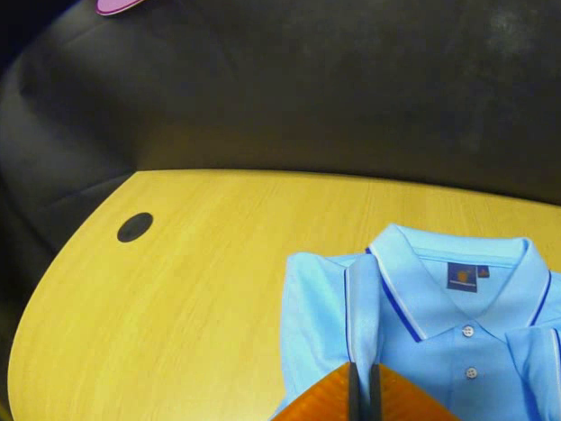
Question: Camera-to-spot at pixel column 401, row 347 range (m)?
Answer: 0.157 m

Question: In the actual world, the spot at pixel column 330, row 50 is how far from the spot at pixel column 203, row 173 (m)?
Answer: 0.256 m

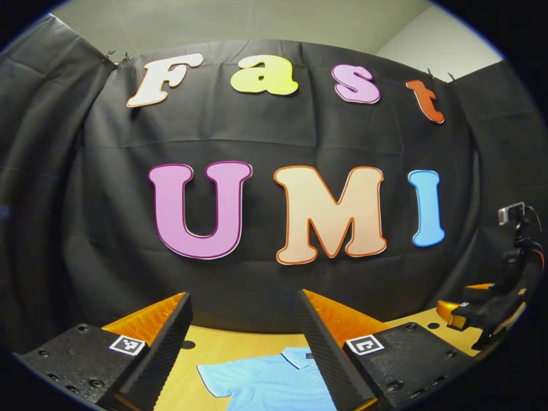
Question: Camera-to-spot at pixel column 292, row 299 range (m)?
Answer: 0.553 m

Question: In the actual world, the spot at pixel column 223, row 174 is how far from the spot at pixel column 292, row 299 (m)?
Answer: 0.444 m

